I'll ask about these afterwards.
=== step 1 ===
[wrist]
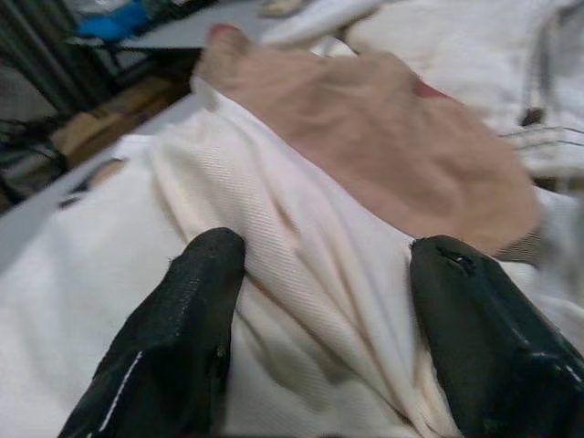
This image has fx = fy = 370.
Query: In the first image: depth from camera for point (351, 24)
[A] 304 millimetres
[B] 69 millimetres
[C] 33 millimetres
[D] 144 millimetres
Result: [A]
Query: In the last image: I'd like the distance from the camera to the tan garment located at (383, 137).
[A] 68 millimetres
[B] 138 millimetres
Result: [B]
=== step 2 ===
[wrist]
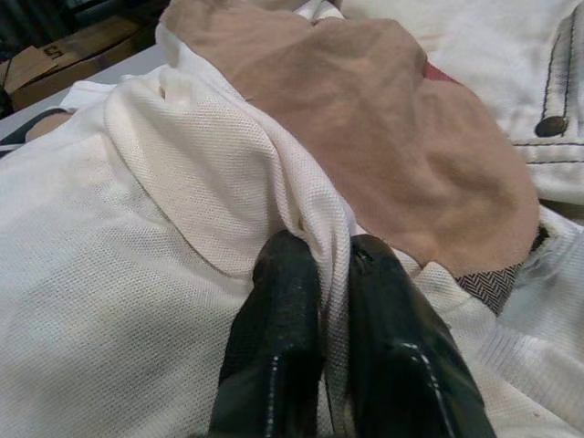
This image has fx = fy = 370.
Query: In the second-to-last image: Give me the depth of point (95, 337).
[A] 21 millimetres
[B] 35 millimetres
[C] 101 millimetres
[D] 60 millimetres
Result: [C]
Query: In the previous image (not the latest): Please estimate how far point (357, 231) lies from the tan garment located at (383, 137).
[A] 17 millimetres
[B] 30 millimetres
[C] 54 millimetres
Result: [C]
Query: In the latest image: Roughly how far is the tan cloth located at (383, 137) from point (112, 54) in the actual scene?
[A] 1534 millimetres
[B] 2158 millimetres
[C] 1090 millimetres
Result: [C]
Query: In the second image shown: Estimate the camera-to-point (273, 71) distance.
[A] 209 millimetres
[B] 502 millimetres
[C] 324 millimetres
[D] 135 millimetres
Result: [D]
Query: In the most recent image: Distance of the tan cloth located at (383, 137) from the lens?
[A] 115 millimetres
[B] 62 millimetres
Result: [A]
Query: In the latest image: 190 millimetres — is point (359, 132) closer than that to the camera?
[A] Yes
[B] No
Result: [A]
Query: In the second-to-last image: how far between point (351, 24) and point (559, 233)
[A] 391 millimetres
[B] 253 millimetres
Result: [B]
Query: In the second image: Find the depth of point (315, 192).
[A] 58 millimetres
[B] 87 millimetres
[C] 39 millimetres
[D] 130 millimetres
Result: [B]
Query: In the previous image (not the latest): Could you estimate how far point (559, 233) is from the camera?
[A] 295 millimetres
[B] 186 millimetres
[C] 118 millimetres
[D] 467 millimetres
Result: [C]
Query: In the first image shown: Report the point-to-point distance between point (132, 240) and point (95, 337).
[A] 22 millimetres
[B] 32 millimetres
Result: [B]
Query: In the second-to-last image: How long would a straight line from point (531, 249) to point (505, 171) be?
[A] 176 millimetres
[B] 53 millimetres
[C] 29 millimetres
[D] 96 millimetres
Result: [C]
